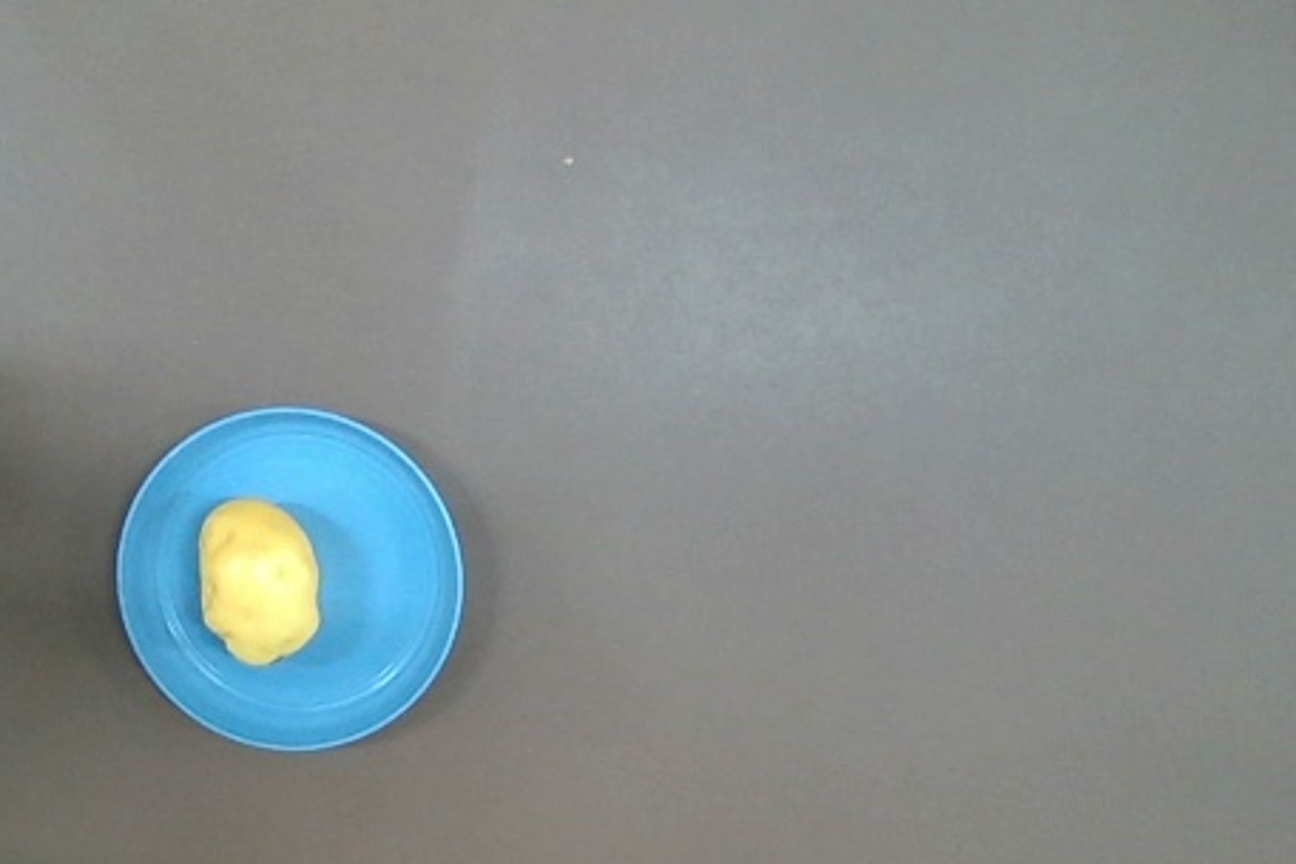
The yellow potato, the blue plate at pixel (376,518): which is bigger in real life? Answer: the blue plate
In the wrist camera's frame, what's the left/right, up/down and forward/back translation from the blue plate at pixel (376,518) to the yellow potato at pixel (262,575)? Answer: left by 5.7 centimeters; down by 3.0 centimeters; back by 4.0 centimeters
